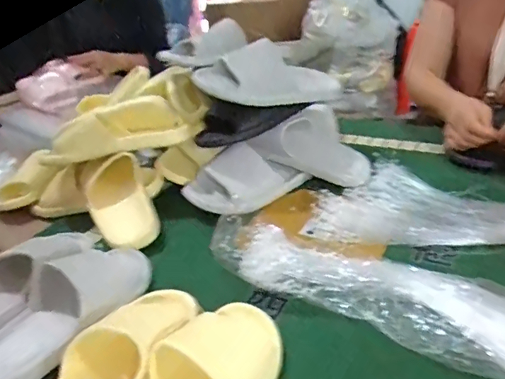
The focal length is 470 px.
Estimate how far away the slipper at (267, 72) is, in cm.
80.5
